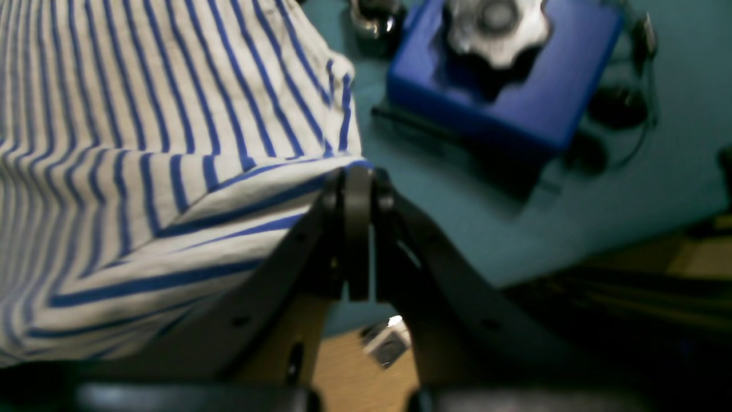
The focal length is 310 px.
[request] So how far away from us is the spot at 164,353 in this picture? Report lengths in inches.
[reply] Estimated at 2.0 in.
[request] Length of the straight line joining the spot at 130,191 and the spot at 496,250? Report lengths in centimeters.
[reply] That's roughly 25.5 cm.
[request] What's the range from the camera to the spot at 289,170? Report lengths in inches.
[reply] 7.7 in, roughly.
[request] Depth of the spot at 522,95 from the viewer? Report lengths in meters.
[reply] Depth: 0.193 m.
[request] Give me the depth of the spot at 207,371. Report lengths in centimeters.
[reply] The spot at 207,371 sits about 4.7 cm away.
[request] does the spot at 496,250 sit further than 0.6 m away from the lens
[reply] no
